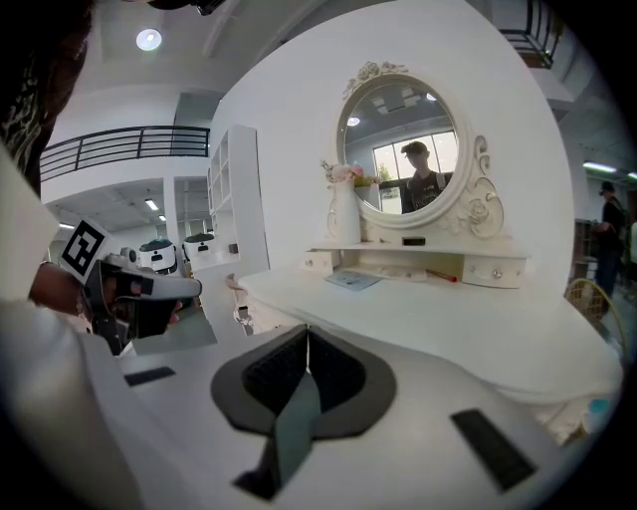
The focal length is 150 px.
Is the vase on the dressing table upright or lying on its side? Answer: Upright
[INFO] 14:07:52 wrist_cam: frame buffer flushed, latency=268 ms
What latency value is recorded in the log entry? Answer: 268 ms
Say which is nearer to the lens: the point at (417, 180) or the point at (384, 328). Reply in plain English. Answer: The point at (384, 328).
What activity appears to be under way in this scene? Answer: Handling items at a dressing table
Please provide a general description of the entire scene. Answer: A wide-angle view shows a white vanity table with an ornate oval mirror, in which a person wearing a hat is reflected. A white vase with flowers stands beside the mirror, and dark gripper jaws appear in the foreground. The surrounding room is bright and white, with shelving, an upper-level black railing and another person standing at the right.
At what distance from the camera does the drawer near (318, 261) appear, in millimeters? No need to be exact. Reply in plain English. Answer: The drawer near (318, 261) sits about 530 millimeters away.
